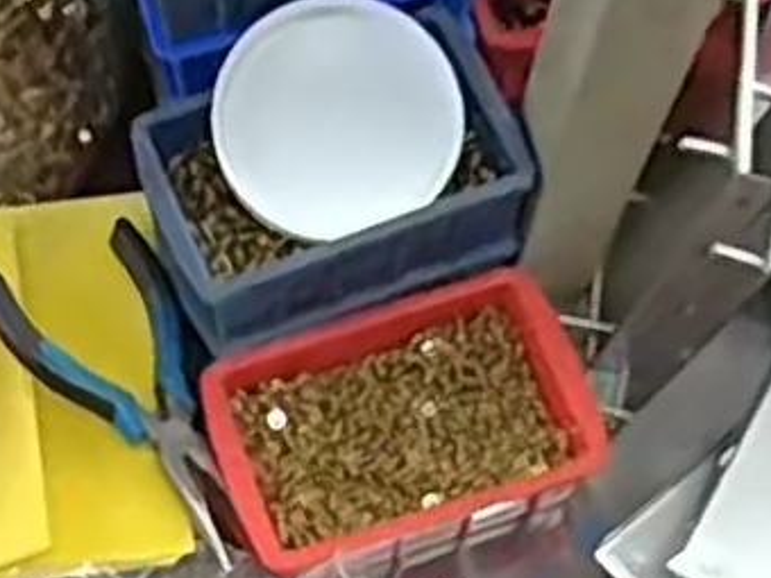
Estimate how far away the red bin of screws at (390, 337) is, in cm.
59.2
